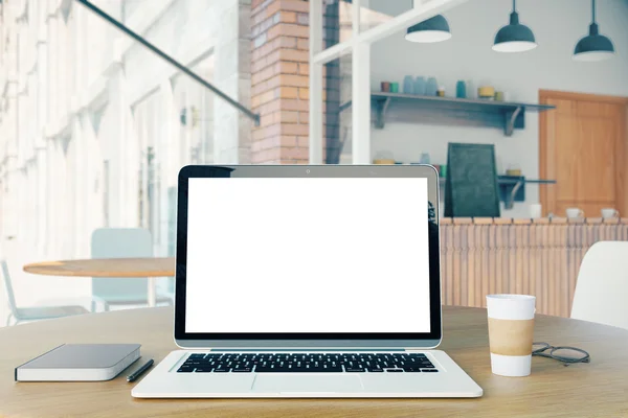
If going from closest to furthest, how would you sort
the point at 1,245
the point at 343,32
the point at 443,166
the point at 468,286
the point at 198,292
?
the point at 198,292 < the point at 468,286 < the point at 343,32 < the point at 443,166 < the point at 1,245

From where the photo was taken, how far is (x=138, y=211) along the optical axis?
5840mm

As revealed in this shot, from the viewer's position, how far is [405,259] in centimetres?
101

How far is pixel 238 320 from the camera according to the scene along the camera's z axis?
993 millimetres

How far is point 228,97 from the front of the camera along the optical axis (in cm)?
464

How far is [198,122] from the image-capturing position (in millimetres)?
5324

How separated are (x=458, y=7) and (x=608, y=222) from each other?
9.70ft

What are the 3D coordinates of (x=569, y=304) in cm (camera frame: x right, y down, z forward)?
(139, 52, 357)

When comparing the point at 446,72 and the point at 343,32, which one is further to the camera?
the point at 446,72

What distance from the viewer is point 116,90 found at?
6059mm

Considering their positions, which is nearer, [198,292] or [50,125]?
[198,292]

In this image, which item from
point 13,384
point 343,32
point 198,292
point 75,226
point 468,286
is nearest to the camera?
point 13,384

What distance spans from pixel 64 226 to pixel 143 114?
1916mm

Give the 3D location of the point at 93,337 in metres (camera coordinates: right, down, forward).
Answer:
(-0.39, 0.23, 1.18)

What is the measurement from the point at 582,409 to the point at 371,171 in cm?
46

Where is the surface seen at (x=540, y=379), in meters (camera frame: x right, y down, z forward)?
(0.30, 0.23, 0.87)

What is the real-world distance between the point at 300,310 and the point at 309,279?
0.05 meters

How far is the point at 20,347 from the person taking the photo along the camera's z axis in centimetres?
108

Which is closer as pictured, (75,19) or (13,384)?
(13,384)

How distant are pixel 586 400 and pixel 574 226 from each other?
9.94ft

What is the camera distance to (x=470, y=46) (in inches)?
233

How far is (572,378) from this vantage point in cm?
88

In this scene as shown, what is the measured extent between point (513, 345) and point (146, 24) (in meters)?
5.44
